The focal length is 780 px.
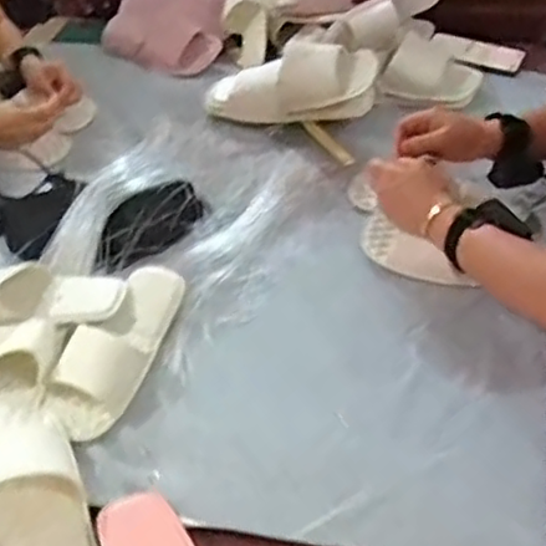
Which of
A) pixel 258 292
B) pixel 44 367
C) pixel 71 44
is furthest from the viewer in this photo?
pixel 71 44

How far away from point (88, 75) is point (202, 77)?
192mm

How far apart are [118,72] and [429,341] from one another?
0.71 meters

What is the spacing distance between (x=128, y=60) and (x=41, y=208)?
38.7cm

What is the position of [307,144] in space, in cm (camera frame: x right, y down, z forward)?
(4.9, -18.2, 111.1)

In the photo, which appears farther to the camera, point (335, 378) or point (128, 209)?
point (128, 209)

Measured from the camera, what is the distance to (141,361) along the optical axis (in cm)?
86.9

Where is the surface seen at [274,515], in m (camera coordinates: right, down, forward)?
(0.001, 0.234, 0.763)

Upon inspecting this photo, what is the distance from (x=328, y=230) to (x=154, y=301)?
0.25 meters

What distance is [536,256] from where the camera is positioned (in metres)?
0.80

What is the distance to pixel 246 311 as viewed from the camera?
0.94m

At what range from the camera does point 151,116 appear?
1.19m

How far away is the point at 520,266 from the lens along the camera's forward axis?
0.79 meters

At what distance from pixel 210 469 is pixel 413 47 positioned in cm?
70.1

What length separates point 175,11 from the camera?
50.82 inches

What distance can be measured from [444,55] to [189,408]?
0.67 m

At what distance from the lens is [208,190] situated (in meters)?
1.06

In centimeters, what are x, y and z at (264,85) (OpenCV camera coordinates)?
(-1.3, -27.4, 113.7)

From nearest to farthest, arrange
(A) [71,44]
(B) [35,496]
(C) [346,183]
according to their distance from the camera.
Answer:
(B) [35,496]
(C) [346,183]
(A) [71,44]

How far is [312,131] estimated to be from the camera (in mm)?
1118

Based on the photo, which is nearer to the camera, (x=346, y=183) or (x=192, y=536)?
(x=192, y=536)

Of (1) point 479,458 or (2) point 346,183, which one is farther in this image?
(2) point 346,183

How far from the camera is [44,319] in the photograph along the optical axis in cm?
89.4
